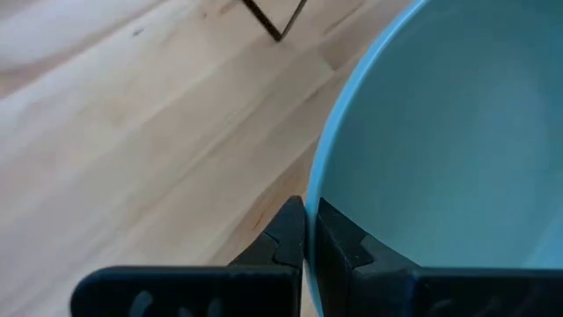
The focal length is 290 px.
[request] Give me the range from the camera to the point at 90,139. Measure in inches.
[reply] roughly 10.6 inches
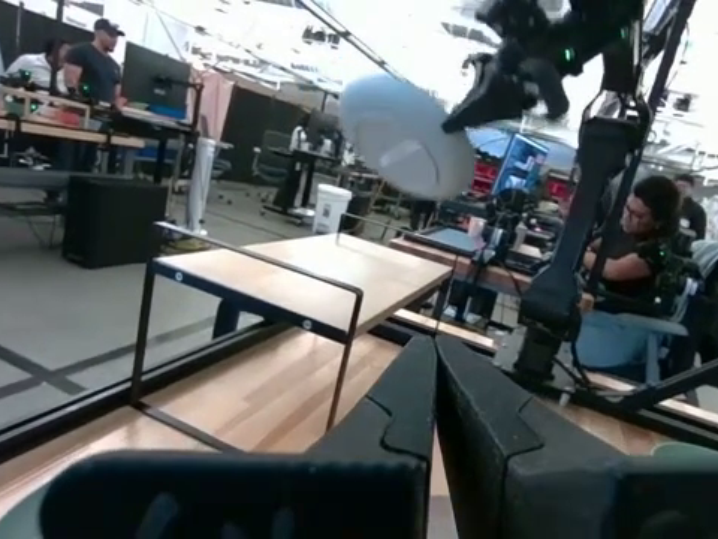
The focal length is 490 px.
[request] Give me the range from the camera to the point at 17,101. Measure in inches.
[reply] roughly 123.6 inches
